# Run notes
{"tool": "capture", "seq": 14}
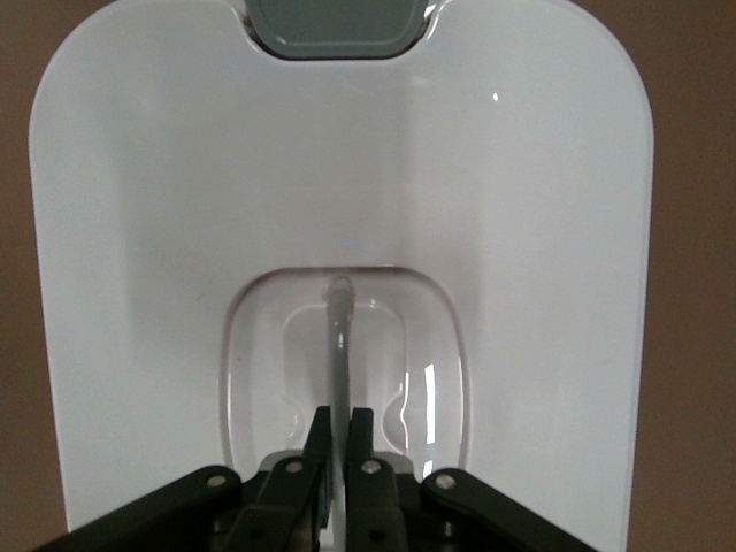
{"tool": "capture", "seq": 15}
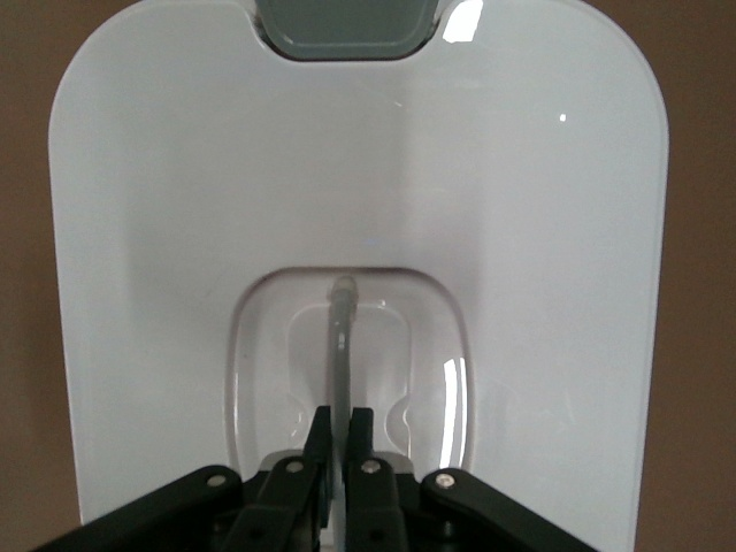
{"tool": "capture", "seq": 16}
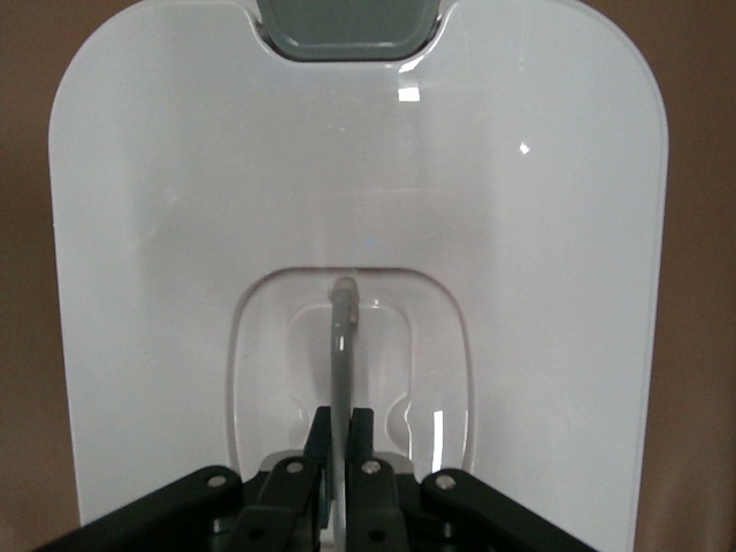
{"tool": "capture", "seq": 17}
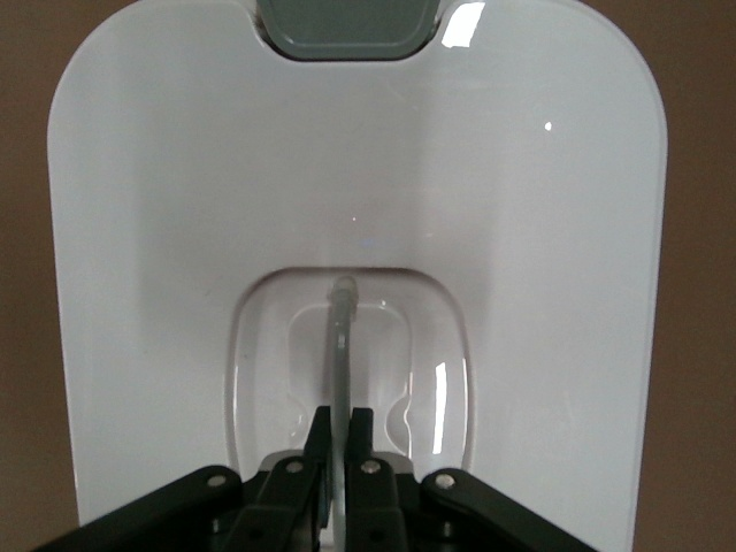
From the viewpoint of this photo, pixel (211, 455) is 0.184 meters away.
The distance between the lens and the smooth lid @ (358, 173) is 0.162 meters.
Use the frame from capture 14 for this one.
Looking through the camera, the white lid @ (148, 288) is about 0.169 meters away.
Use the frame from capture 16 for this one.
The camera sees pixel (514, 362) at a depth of 0.169 meters.
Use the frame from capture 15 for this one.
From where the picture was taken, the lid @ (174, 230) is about 0.169 meters away.
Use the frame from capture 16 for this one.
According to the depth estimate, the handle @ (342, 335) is 0.164 meters from the camera.
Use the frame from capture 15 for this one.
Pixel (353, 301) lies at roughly 0.169 meters from the camera.
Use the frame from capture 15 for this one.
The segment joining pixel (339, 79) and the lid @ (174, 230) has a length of 0.083 meters.
